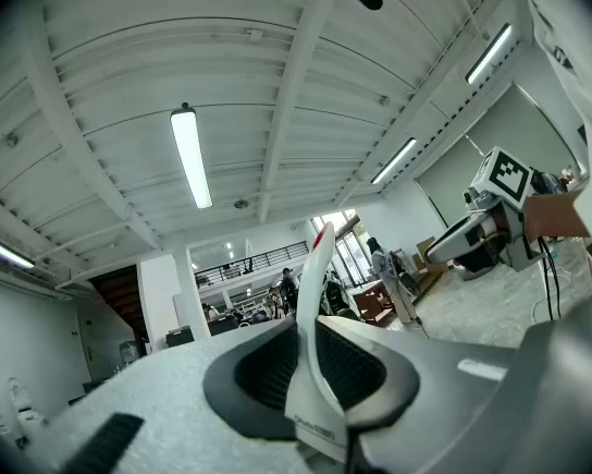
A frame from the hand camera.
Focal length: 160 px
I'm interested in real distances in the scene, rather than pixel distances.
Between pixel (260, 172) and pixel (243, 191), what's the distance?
41 cm
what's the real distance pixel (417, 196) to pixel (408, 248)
153 cm
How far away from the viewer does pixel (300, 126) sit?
172 cm
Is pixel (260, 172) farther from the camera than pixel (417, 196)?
no
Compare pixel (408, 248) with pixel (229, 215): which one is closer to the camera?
pixel (229, 215)
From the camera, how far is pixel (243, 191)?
237 cm
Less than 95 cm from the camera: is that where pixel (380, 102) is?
no
